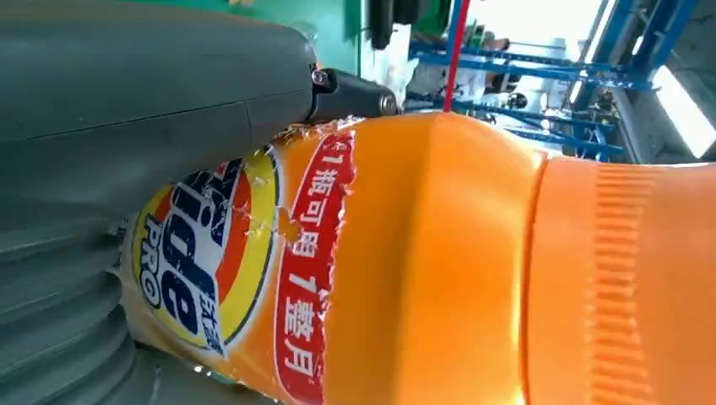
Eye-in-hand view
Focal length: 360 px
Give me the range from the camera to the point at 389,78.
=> It's roughly 1.070 m from the lens.
